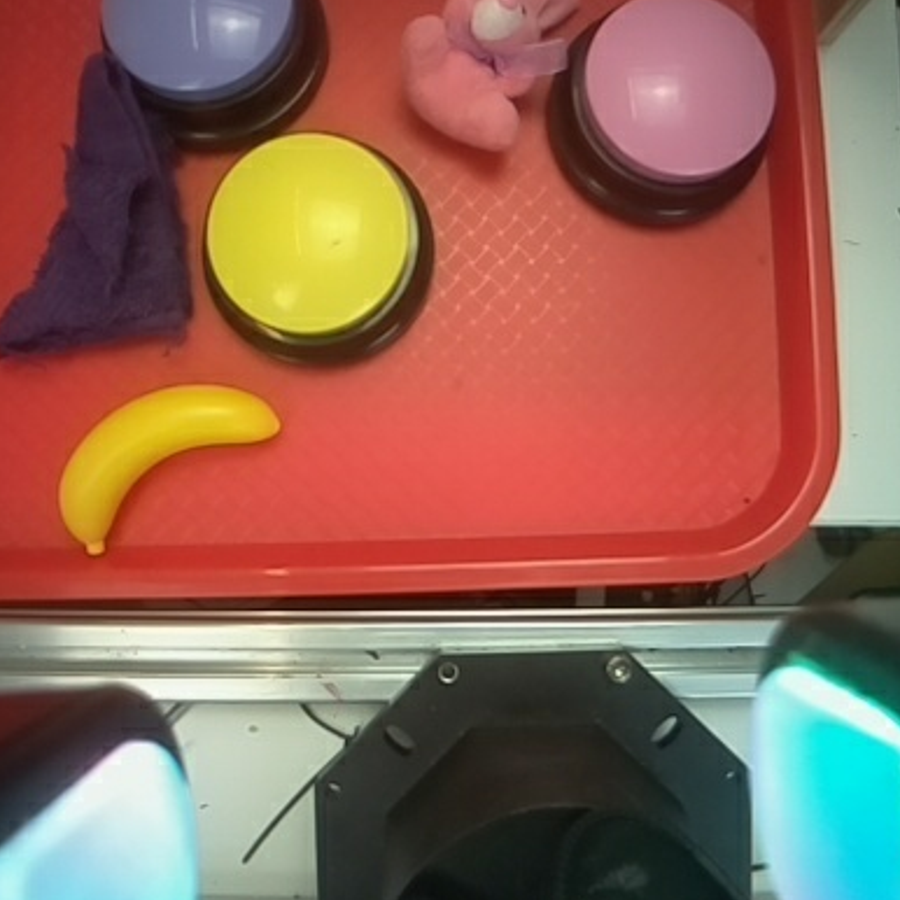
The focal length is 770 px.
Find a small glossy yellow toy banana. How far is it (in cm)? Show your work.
Location: (159, 453)
Edge pixels: (61, 513), (241, 391)
Apparent span = √((241 − 61)² + (513 − 391)²) = 217 px
Actual span ≈ 7.9 cm
Depth = focal length × actual span ÷ apparent span = 770 × 7.9 ÷ 217 = 28.0 cm
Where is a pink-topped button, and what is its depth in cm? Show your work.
Location: (665, 99)
Edge pixels: (607, 17), (747, 157)
Apparent span = √((747 − 607)² + (157 − 17)²) = 198 px
Actual span ≈ 7.2 cm
Depth = focal length × actual span ÷ apparent span = 770 × 7.2 ÷ 198 = 28.0 cm
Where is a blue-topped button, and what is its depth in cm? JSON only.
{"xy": [204, 17], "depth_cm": 26.5}
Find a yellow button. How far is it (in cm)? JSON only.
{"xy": [315, 245], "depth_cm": 26.4}
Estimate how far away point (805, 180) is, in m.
0.298
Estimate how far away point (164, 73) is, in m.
0.266
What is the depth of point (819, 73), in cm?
31.0
